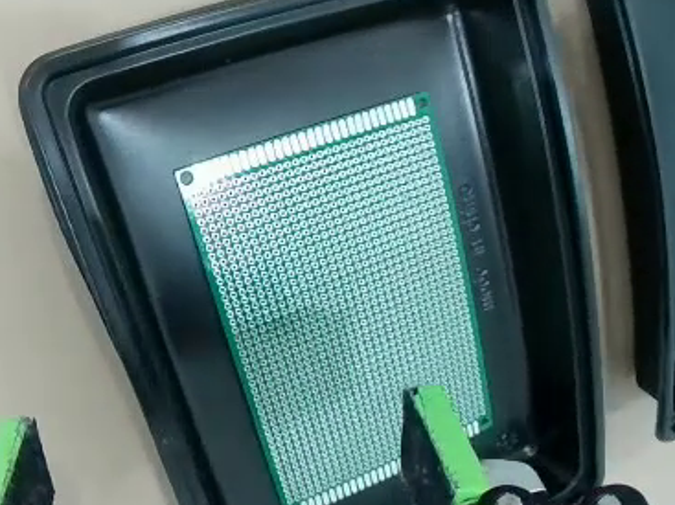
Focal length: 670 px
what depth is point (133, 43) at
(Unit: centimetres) roughly 12.8 centimetres
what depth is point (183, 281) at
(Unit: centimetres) roughly 17.1 centimetres
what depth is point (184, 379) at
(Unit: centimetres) roughly 17.6 centimetres
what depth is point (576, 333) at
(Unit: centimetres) roughly 20.1 centimetres
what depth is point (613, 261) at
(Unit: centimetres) roughly 23.8 centimetres
